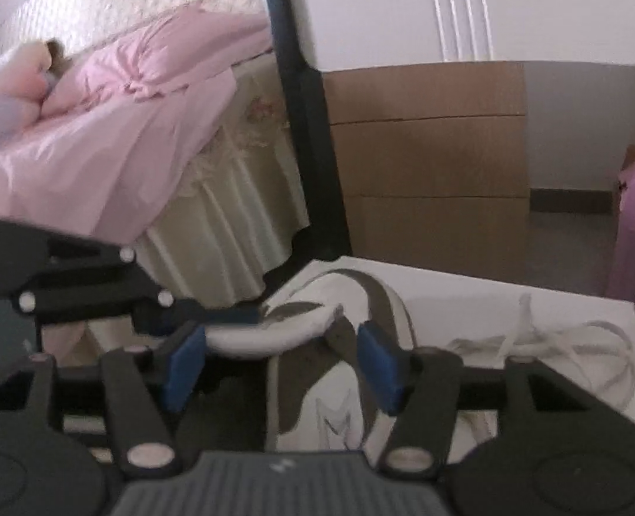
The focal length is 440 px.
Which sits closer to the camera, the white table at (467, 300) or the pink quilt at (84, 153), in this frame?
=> the white table
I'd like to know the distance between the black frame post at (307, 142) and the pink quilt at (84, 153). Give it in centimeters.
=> approximately 34.5 cm
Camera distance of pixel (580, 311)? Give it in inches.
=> approximately 11.7 in
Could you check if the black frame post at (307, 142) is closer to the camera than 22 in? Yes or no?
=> yes
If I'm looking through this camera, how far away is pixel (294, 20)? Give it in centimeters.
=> approximately 34.2 cm
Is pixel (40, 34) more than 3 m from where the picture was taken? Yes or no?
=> no
